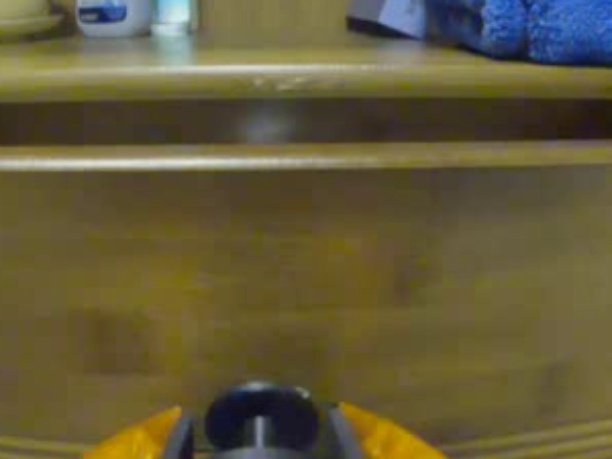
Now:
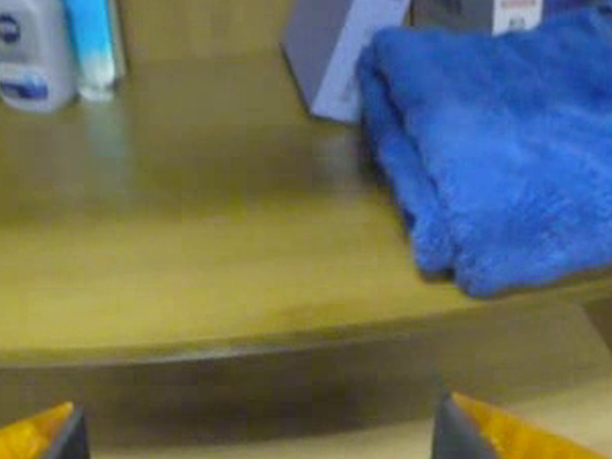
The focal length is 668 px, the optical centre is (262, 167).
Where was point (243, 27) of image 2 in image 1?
[312, 0]
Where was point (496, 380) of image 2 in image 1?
hidden
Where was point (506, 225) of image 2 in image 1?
out of view
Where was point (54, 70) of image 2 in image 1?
out of view
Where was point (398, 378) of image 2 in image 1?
hidden
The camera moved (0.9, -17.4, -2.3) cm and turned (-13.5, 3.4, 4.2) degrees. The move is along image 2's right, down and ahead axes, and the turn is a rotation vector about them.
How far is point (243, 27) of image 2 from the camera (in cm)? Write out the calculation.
Same point in image 1: (312, 0)
Lens distortion: too large to triangulate
Depth ≈ 56.3 cm
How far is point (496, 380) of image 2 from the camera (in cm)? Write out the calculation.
Same point in image 1: hidden, so can't triangulate
Depth ≈ 36.1 cm
